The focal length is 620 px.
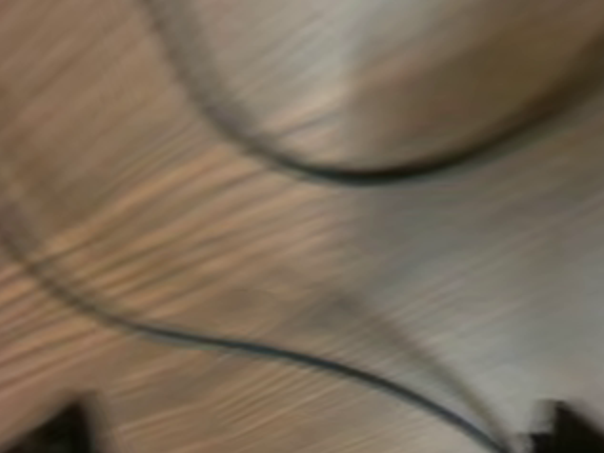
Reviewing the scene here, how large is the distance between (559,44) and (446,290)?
0.310 ft

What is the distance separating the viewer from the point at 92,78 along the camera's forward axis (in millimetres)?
228

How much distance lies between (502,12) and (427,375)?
140 millimetres

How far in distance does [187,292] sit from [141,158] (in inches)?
2.27

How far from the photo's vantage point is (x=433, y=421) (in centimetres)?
25.4

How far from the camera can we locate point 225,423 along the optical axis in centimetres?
28.1

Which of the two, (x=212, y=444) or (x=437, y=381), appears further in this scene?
(x=212, y=444)

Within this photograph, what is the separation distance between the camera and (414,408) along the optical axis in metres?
0.254

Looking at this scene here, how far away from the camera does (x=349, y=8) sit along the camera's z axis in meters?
0.196

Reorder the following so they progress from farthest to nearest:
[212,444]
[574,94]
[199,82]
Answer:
[212,444]
[199,82]
[574,94]

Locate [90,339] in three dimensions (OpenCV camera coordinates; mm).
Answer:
(-92, 50, 279)

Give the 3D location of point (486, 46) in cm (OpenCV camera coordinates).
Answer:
(5.9, -5.7, 19.1)

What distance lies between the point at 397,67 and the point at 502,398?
0.445 ft

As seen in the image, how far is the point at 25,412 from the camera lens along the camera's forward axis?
1.006ft

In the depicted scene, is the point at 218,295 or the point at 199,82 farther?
the point at 218,295

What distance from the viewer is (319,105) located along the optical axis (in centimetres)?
21.2

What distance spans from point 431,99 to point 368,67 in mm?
23

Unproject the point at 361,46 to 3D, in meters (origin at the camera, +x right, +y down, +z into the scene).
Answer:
(0.020, -0.059, 0.201)

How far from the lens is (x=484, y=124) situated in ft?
0.658

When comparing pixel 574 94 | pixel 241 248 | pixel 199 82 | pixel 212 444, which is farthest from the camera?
pixel 212 444

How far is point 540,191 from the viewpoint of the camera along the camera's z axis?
205mm

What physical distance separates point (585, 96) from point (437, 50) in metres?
0.049

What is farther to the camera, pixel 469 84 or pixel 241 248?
pixel 241 248
